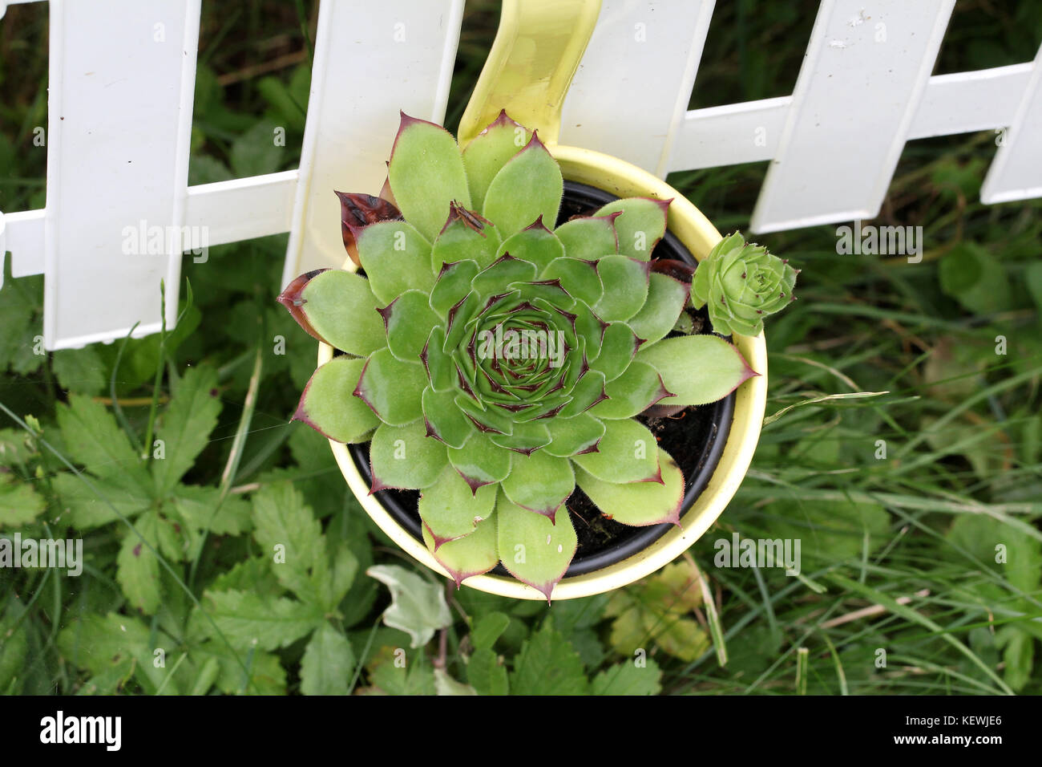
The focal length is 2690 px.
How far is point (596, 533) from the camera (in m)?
0.81
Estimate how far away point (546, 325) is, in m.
0.78
